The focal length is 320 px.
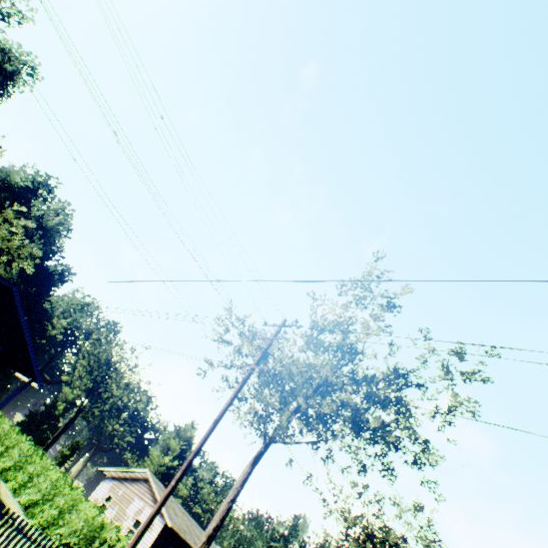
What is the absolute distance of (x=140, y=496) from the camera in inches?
1181

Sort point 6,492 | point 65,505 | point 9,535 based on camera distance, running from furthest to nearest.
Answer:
point 6,492 > point 65,505 > point 9,535

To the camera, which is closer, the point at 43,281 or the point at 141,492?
the point at 141,492

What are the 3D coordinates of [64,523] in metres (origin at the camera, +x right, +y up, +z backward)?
(-11.26, -13.24, -17.08)

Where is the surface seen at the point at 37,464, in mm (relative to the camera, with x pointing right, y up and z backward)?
(-15714, -12513, -20872)

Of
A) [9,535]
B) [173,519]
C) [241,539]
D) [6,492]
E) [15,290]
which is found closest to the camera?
[9,535]

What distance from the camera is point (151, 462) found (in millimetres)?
70203

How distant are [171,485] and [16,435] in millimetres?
23745

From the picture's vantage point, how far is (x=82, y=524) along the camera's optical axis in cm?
1759

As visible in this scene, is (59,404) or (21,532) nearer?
(21,532)

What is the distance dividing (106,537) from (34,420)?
7470 centimetres

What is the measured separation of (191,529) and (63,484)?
17.9 metres

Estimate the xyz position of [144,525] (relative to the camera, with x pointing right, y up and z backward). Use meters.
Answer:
(-3.87, -7.38, -9.58)

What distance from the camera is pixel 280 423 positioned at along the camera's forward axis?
19447mm

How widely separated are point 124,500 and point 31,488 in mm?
13411

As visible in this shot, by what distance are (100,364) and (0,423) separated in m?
32.9

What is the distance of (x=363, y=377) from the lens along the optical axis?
2030 cm

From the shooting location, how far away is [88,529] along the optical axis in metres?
16.1

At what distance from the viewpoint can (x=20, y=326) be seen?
17.3 metres

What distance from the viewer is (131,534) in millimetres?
52985

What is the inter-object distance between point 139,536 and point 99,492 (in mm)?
29746

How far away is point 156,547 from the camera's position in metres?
26.5

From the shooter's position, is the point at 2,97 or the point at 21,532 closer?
the point at 21,532
